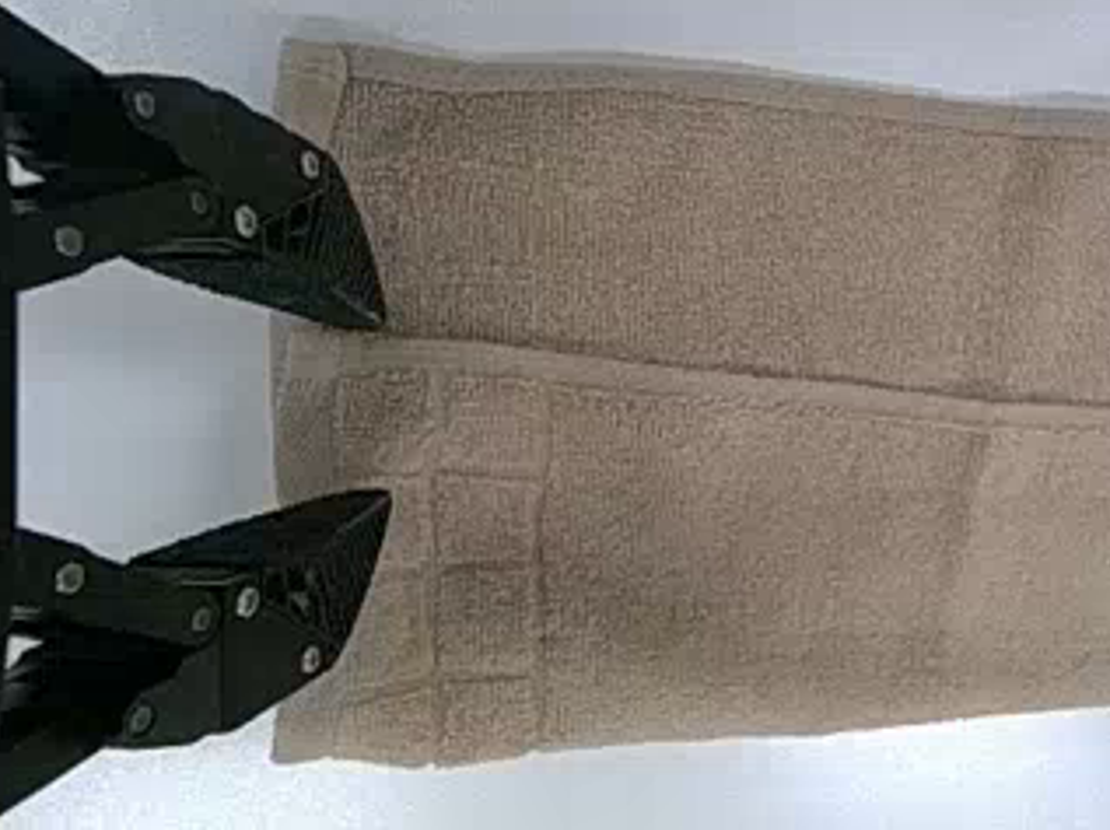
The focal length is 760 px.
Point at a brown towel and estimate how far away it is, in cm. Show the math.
Position in the image: (964, 471)
Opposite edges: (829, 85), (829, 730)
Apparent span = 730 - 85 = 645 px
True span ≈ 21.5 cm
Depth = focal length × true span / apparent span = 760 × 21.5 / 645 = 25.3 cm
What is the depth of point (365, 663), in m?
0.224
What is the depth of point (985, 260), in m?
0.247
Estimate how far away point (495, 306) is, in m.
0.216
